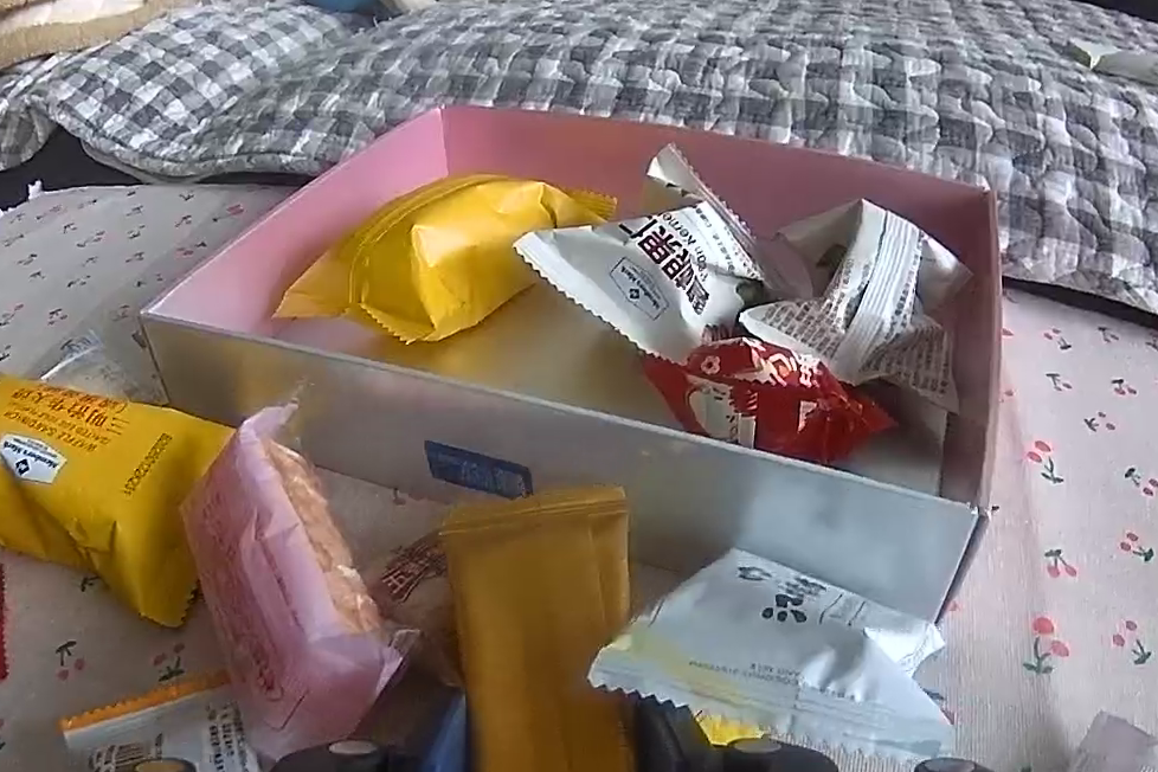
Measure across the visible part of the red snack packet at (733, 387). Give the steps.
Actual size ≈ 7.3 cm
Edges: (642, 365), (890, 427)
Size in pixels = √((890 − 642)² + (427 − 365)²) = 256 px
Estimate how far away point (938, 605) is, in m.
0.20
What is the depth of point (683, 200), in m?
0.27
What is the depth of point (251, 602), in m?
0.18
